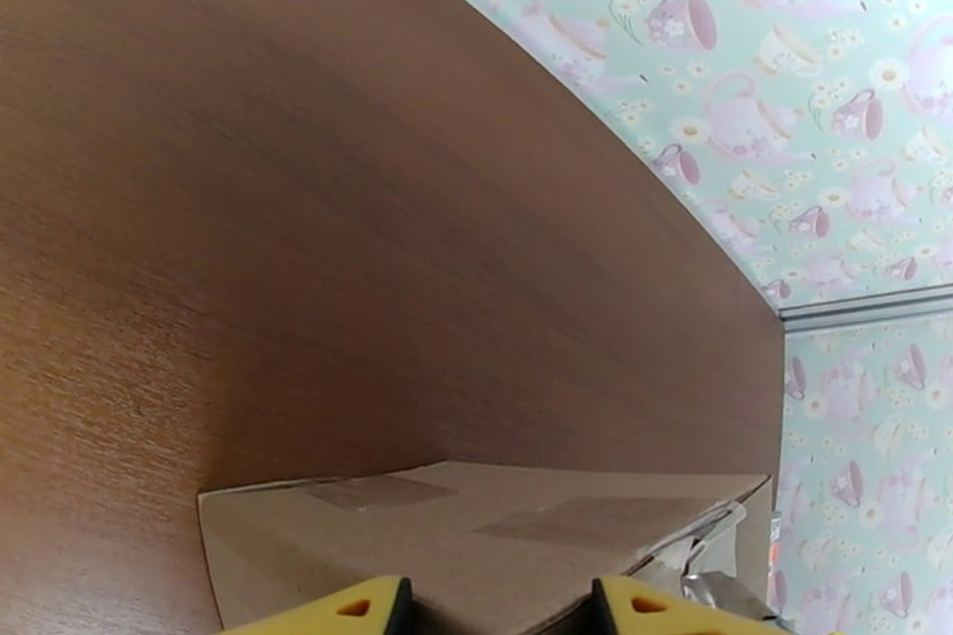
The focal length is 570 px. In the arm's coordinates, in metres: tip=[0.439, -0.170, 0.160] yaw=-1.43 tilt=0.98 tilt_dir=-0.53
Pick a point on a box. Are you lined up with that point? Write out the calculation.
Box: pixel (501, 547)
Where the gripper would land if it went straight down: (517, 592)
Offset right in the image: about 0.019 m (as if seen from straight overhead; perspective puts the point's pixel left of the landing spot)
Offset up in the image: about 0.003 m
Image right, in the arm's axes = (cos(yaw), sin(yaw)) = (cos(-1.43), sin(-1.43)) = (0.140, -0.990)
Image up, in the arm's axes = (-sin(yaw), cos(yaw)) = (0.990, 0.140)
Move = offset right * image right + offset up * image up = 0.019 * (0.140, -0.990) + 0.003 * (0.990, 0.140) = (0.006, -0.018) m
Target = tip + move = (0.439, -0.170) + (0.006, -0.018) = (0.445, -0.188) m
Length of the move = sqrt(0.006^2 + (-0.018)^2) = 0.019 m
Lined up (within 0.02 m)? 0.019 < 0.02, so yes
